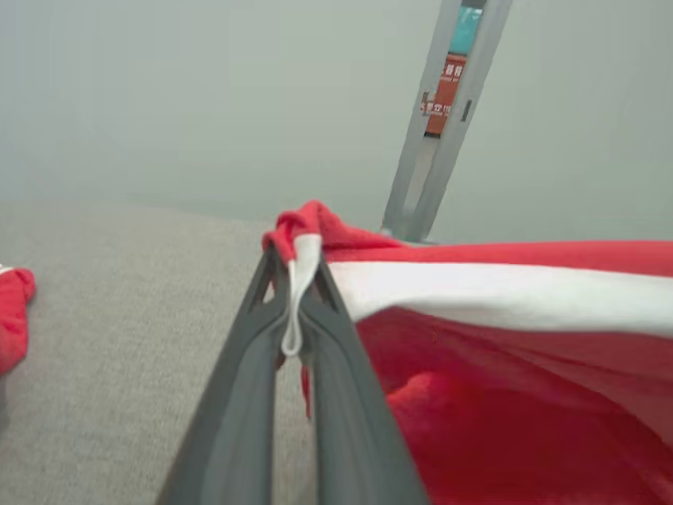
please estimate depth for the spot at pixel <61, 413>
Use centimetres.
about 19.5 cm
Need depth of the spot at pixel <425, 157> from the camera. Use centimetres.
about 72.7 cm
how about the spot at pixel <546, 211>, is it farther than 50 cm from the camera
yes
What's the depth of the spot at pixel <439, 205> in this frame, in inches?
about 30.0 in
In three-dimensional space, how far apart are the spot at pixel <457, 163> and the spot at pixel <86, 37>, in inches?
about 25.9 in
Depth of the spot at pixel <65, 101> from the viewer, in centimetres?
about 58.4 cm
